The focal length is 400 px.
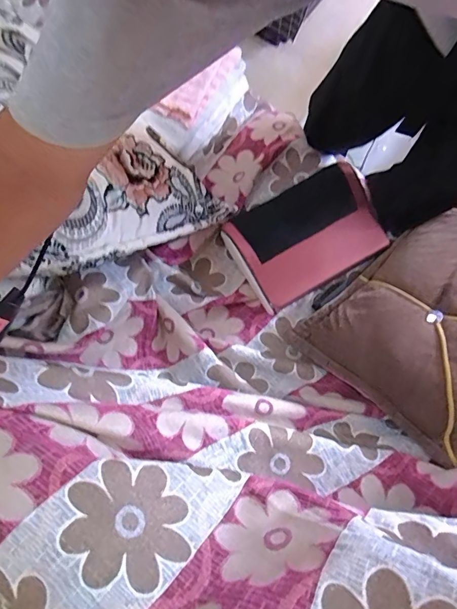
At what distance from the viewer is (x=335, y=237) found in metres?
0.826

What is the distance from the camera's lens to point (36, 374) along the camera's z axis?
1.922 feet

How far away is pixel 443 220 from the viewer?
797 mm

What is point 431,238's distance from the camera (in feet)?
2.565

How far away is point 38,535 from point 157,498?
135 mm

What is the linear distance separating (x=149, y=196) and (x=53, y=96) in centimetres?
49.5

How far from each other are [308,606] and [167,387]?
1.234ft

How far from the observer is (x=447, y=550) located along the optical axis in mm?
465

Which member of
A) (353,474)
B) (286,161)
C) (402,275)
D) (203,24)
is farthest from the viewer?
(286,161)

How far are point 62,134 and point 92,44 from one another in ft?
0.193

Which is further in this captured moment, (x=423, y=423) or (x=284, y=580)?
(x=423, y=423)

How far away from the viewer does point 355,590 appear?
39.2 centimetres

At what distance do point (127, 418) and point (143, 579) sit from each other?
200 millimetres

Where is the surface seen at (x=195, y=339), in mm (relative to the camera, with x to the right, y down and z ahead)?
(-65, 69, 789)

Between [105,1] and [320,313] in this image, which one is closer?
[105,1]

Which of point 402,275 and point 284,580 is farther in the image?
point 402,275

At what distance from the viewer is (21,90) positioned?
0.268 meters

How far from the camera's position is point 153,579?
1.446 ft

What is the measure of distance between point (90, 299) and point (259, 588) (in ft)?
1.631

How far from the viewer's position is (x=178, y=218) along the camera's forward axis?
787mm

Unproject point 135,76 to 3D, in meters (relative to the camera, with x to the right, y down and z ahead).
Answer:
(-0.061, -0.151, 0.263)

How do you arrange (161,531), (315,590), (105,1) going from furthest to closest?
(161,531) > (315,590) > (105,1)

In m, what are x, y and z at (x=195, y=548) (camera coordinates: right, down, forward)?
(-0.040, 0.292, 0.476)
